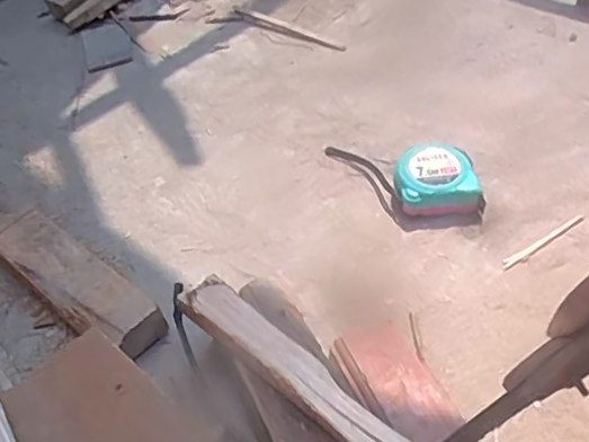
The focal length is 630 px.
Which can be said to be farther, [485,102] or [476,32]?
[476,32]

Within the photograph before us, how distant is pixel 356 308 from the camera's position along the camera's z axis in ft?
1.86

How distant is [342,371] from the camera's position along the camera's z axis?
1.618ft

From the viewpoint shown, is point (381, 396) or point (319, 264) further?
point (319, 264)

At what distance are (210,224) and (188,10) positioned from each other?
46.6 cm

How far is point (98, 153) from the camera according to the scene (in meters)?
0.76

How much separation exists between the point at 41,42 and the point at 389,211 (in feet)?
2.15

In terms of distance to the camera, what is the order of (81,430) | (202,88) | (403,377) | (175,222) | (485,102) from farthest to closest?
1. (202,88)
2. (485,102)
3. (175,222)
4. (403,377)
5. (81,430)

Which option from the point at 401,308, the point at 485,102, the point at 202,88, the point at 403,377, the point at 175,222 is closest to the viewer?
the point at 403,377

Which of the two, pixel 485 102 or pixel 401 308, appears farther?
pixel 485 102

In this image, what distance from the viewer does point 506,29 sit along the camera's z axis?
2.799ft

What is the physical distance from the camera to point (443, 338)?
0.54 metres

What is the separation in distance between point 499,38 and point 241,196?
0.42m

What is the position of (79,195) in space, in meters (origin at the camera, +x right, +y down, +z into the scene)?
(-0.244, -0.029, 0.715)

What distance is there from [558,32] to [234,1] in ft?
1.51

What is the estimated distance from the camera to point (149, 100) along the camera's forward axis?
0.84m

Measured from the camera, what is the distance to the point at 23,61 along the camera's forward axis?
0.96 m

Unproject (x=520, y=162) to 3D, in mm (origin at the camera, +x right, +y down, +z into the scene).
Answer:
(239, -61, 674)

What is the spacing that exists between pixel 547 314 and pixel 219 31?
619 millimetres

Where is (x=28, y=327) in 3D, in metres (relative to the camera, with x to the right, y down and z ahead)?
(-0.247, 0.099, 0.586)

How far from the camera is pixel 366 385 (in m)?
0.47

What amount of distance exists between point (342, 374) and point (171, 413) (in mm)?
132

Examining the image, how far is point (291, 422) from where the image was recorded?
43.2 cm
